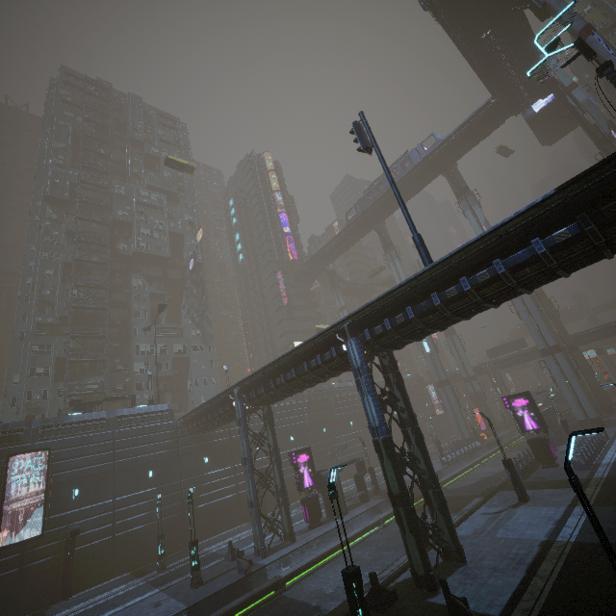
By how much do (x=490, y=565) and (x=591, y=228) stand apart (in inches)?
562

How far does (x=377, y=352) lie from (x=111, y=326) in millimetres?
46582

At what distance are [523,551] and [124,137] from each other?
8552 cm

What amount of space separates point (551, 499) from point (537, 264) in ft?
55.7

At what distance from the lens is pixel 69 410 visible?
3900 cm

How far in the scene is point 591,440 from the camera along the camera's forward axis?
25938mm

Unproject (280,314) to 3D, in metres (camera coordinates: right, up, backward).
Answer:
(-6.05, -1.38, -67.88)

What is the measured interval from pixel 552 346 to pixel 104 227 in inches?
2752

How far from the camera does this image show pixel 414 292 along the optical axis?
45.5ft

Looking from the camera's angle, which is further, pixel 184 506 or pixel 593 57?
pixel 184 506

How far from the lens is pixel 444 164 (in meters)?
49.5

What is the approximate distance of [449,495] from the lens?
29.1 meters

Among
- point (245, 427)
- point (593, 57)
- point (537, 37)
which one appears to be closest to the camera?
point (593, 57)

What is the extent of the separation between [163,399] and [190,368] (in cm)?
639

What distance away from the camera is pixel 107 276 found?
4781cm

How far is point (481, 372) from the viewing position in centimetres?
6219

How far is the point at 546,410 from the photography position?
37.8 metres

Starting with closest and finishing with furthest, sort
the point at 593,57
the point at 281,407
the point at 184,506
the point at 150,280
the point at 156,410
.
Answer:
the point at 593,57 → the point at 184,506 → the point at 156,410 → the point at 281,407 → the point at 150,280

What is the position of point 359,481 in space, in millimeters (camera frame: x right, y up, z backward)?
(5078, -17133, -30375)

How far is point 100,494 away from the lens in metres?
27.9

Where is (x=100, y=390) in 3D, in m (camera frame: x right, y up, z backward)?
(-27.61, -10.95, -41.00)

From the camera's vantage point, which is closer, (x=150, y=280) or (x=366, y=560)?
(x=366, y=560)

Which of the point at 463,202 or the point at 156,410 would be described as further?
the point at 463,202
